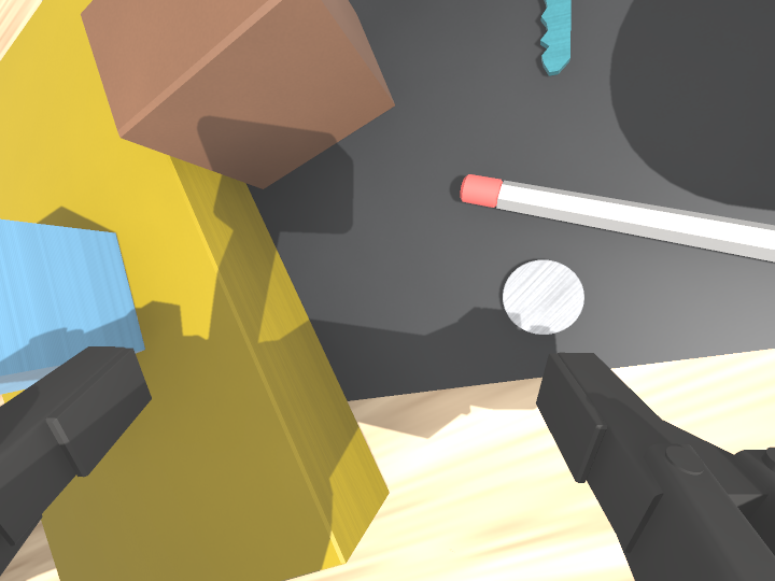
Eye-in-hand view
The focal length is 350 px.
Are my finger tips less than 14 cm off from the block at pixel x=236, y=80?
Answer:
Yes
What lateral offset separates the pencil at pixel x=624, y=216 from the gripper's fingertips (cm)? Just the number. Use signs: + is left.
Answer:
-7.3
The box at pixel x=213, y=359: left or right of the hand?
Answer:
left
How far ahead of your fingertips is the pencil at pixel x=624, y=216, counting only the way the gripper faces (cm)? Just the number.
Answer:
2.7
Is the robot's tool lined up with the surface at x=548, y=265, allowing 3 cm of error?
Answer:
No
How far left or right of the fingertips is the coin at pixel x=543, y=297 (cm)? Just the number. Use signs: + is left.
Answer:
-5.7
